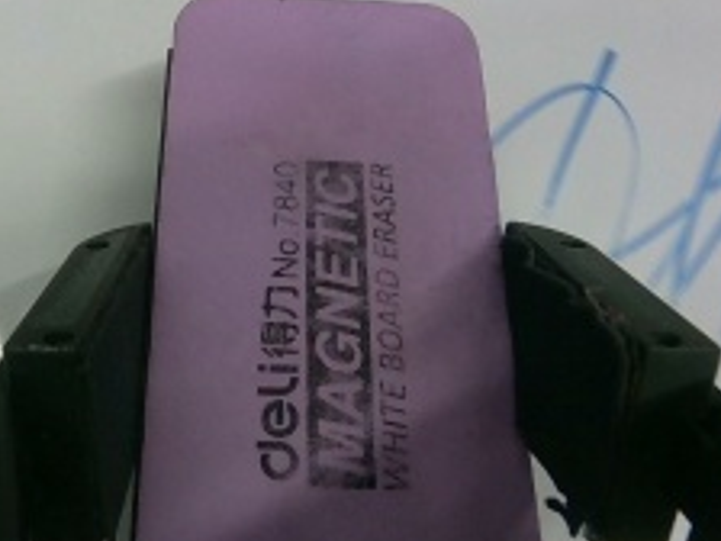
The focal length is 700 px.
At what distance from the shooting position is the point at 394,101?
100 mm

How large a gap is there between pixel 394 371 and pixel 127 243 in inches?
1.44

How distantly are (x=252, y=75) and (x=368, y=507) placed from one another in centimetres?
5.9

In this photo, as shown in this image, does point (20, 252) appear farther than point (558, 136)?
No

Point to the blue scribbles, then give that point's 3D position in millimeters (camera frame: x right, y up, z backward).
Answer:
[706, 191], at (69, 16, -152)

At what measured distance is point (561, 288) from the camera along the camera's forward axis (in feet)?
0.266

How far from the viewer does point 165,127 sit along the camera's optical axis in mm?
92

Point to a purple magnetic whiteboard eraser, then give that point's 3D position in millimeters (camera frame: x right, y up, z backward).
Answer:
(326, 304), at (-4, -4, -87)

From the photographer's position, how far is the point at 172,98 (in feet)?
0.307

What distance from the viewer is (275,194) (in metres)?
0.091

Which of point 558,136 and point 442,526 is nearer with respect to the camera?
point 442,526

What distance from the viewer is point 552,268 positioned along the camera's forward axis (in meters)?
0.085

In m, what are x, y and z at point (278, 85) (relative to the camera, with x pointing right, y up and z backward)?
(-0.012, 0.026, -0.097)

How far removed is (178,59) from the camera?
0.315 ft

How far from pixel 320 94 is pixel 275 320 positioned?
34mm

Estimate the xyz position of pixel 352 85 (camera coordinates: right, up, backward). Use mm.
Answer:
(-1, 26, -99)

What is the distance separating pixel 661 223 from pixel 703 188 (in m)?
0.014

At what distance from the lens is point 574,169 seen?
148mm

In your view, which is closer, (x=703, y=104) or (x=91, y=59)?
(x=91, y=59)
